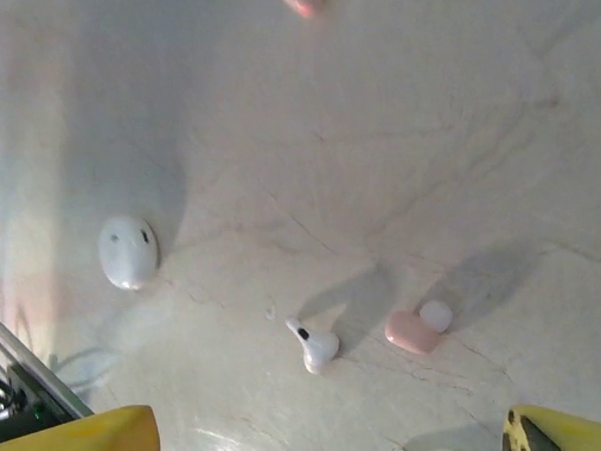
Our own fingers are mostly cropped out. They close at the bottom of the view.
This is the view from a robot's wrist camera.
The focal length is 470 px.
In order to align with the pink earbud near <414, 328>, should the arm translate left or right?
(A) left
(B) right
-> B
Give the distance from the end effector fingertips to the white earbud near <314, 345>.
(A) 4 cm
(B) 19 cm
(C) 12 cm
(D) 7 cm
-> C
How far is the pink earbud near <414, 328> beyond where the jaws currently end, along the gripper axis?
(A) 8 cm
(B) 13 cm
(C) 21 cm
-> A
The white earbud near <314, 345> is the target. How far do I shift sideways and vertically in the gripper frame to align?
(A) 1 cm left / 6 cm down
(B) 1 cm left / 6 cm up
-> A
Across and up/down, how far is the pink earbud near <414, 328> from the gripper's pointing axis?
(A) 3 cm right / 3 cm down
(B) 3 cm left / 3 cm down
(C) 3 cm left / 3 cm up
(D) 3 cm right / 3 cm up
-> A
